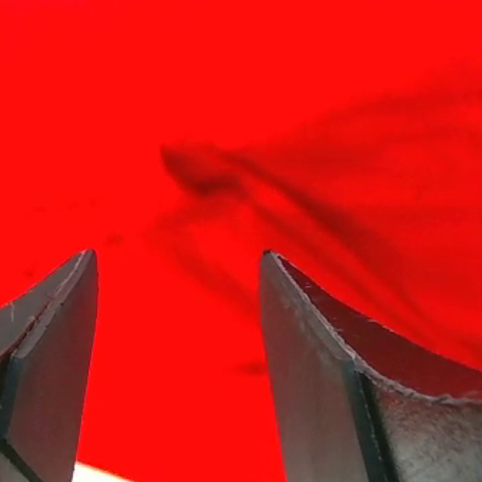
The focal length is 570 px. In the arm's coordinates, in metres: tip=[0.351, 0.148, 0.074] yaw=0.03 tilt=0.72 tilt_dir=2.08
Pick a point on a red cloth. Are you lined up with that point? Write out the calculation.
Red cloth: at (381, 100)
Going straight down, the gripper lands at: (245, 207)
Gap right in the picture ≈ 0.045 m
Gap up in the picture ≈ 0.041 m
Picture right, in the arm's axes = (cos(yaw), sin(yaw)) = (cos(0.03), sin(0.03)) = (1.000, 0.030)
Picture up, in the arm's axes = (-sin(yaw), cos(yaw)) = (-0.030, 1.000)
Move = gap right × picture right + gap up × picture up = 0.045 × (1.000, 0.030) + 0.041 × (-0.030, 1.000) = (0.044, 0.042) m
Target = tip + move = (0.351, 0.148) + (0.044, 0.042) = (0.395, 0.190) m
Distance to move = √(0.044² + 0.042²) = 0.061 m
Lined up (within 0.02 m)? 0.061 ≥ 0.02, so no
